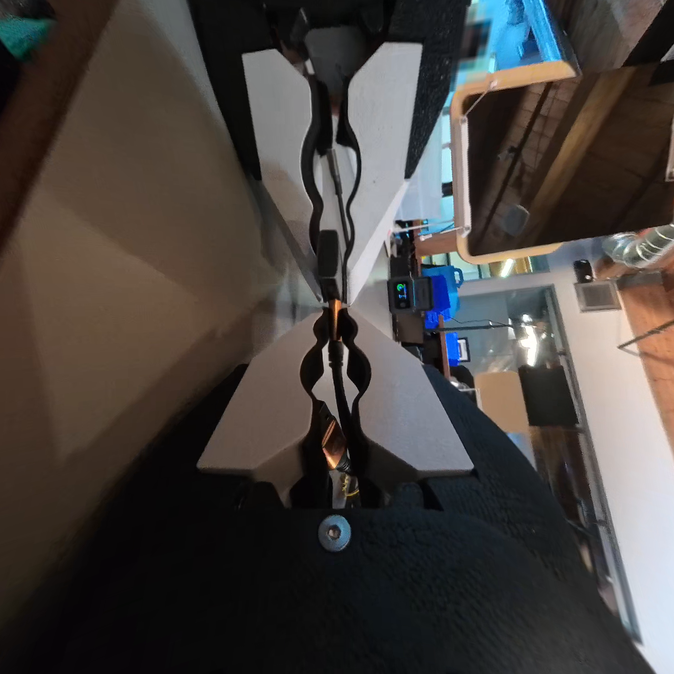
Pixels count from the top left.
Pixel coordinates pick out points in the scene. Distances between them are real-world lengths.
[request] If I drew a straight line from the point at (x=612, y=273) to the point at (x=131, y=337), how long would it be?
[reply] approx. 480.8 centimetres
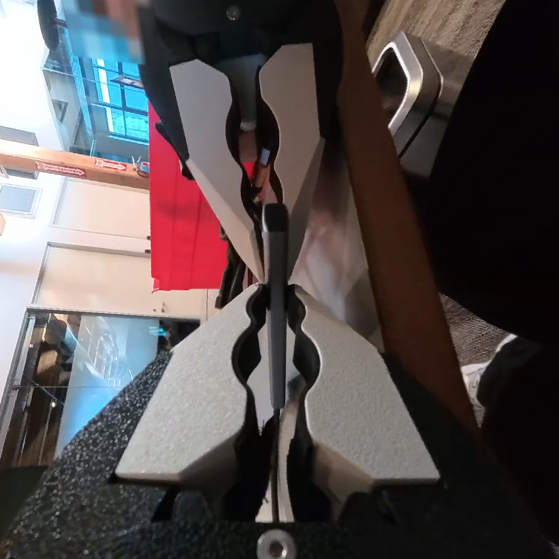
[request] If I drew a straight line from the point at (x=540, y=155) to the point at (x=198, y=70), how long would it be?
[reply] approx. 18.0 centimetres
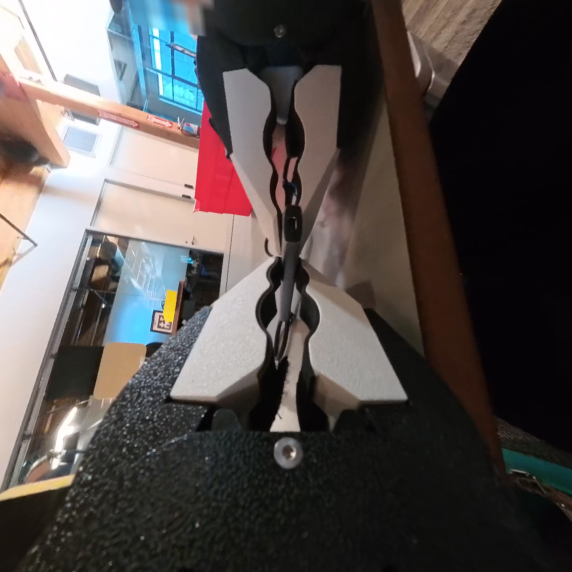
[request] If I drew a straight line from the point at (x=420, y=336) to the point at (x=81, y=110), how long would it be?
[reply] approx. 445.6 centimetres
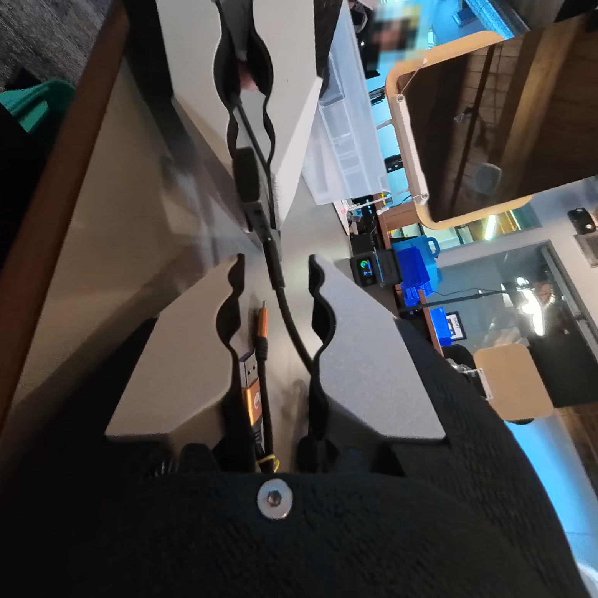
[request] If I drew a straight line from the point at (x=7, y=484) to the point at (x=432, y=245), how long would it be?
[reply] approx. 267.9 centimetres
